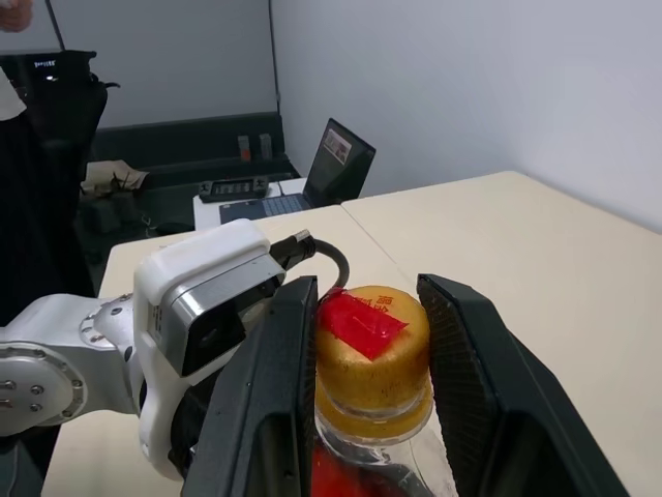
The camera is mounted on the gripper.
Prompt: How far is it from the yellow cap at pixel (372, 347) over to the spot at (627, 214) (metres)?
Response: 0.712 metres

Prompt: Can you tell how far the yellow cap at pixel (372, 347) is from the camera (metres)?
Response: 0.085 metres

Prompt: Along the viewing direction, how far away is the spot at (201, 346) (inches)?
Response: 5.1 inches

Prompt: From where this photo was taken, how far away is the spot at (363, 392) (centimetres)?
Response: 8.6 centimetres

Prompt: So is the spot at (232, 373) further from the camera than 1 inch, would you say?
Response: Yes

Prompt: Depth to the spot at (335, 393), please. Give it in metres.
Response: 0.090 metres

